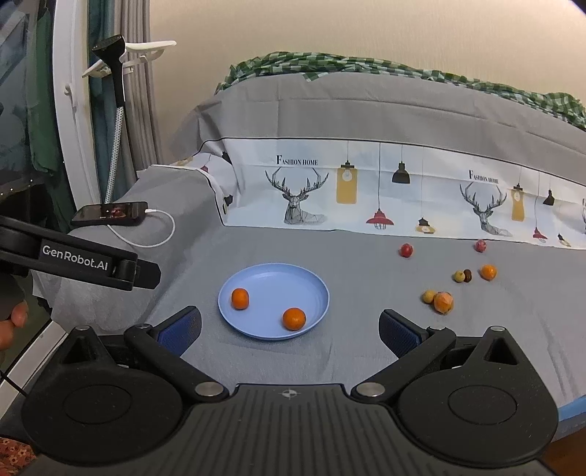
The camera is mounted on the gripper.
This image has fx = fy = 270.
Work out how much farther the spot at pixel (163,131) lies from the camera than the spot at pixel (285,90) does.
1) 520 millimeters 2) 870 millimeters 3) 311 millimeters 4) 1456 millimeters
3
Work out how much farther the spot at pixel (88,71) lies from the camera than the spot at pixel (475,317) does.
1) 130 millimeters 2) 200 millimeters
2
Work out how much farther the spot at pixel (303,23) lies from the camera than the spot at pixel (383,348) does.
1) 504 millimeters 2) 244 millimeters 3) 351 millimeters 4) 724 millimeters
3
